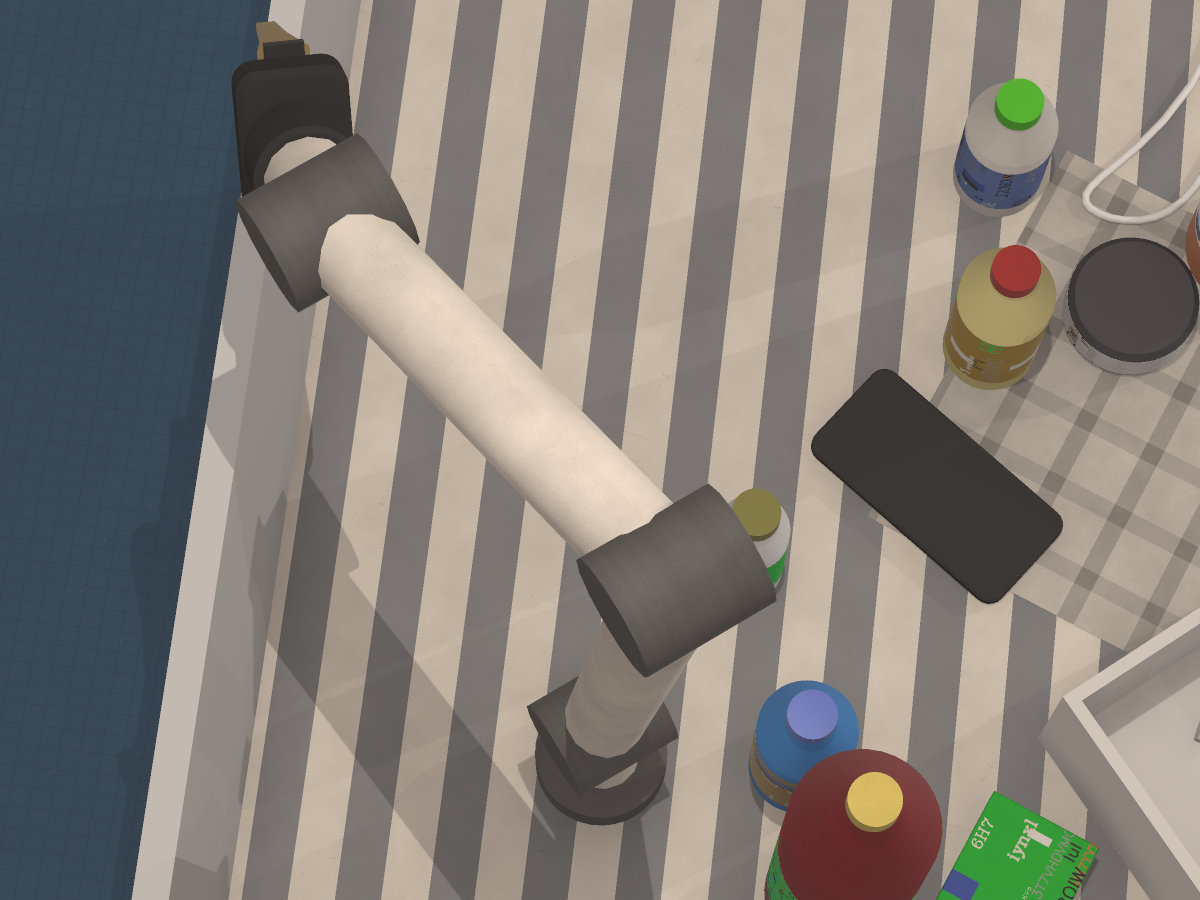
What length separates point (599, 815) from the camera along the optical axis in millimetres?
2206

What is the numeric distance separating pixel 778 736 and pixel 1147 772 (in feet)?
0.872

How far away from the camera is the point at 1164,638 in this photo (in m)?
2.149

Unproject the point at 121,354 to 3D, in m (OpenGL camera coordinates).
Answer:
(-0.402, 0.080, -3.006)

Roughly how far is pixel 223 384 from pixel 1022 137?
1.817 ft

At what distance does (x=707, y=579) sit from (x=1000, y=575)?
719mm

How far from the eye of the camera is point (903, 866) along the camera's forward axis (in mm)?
1975

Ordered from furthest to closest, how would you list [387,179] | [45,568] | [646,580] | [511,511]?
1. [45,568]
2. [511,511]
3. [387,179]
4. [646,580]

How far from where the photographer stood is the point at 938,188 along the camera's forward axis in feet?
7.739

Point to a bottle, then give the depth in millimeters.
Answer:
(856, 831), 1946 millimeters

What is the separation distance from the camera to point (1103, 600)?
2.279 metres

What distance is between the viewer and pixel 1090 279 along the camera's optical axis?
2304 millimetres

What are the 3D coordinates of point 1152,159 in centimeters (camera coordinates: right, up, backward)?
(36.6, 19.2, -236.6)

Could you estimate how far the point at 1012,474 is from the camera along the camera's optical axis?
229.5 cm

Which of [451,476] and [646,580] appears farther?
[451,476]

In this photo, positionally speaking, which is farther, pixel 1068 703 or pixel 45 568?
pixel 45 568

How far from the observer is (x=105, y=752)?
2.909 metres

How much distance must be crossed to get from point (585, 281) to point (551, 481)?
719 millimetres
